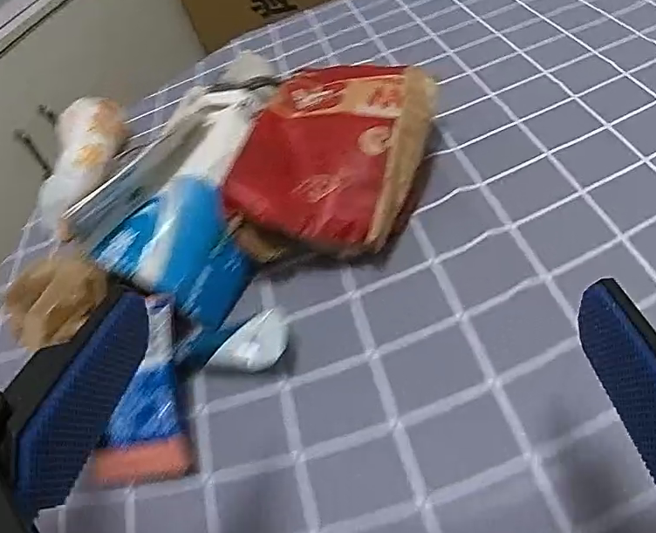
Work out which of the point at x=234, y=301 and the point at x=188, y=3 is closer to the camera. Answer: point at x=234, y=301
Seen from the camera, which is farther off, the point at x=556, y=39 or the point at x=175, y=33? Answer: point at x=175, y=33
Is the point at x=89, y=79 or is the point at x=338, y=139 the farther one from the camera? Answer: point at x=89, y=79
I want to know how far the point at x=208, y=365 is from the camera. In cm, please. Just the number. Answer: 24.2
